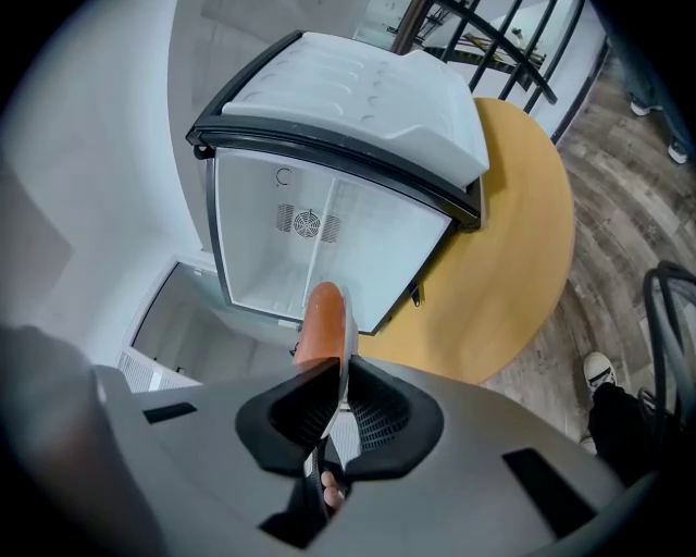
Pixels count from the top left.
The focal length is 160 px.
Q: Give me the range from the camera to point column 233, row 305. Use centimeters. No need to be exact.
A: It's roughly 41cm from the lens.
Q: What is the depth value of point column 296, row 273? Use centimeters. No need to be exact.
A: Its depth is about 56cm.
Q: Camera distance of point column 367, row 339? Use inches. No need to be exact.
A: Around 24in.
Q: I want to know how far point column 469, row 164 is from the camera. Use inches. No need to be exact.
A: It's about 7in away.
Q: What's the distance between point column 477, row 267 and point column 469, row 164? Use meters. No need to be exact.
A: Just about 0.16m.
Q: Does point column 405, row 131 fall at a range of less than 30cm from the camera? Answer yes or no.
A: Yes
